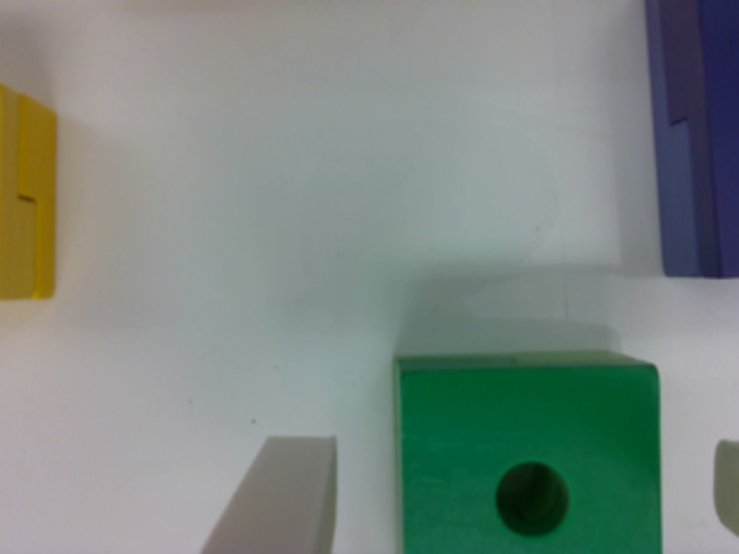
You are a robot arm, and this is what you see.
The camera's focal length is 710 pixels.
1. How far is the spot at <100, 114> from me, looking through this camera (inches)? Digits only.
7.3
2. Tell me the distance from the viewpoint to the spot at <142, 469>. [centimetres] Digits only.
18.5
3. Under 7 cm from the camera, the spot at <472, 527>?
No.
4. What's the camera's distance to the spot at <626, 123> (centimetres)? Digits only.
18.7
